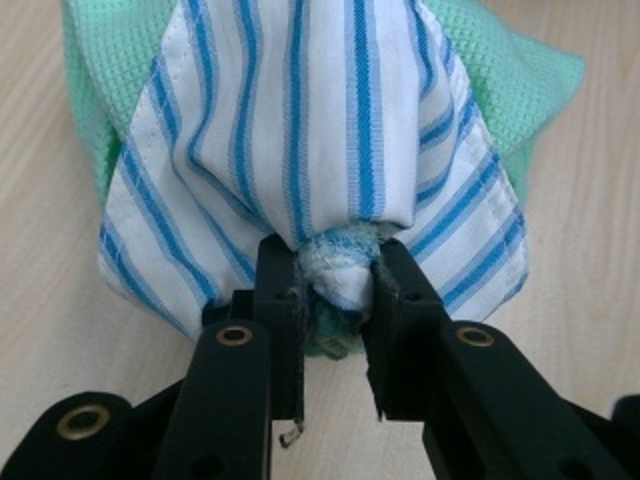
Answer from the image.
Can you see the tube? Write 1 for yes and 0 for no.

0

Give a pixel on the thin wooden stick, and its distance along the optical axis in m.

This photo doesn't show any thin wooden stick.

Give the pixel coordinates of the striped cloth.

(317,129)

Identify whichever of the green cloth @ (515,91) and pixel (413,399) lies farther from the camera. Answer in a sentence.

The farther one is the green cloth @ (515,91).

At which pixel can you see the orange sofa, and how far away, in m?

I don't see the orange sofa anywhere in the frame.

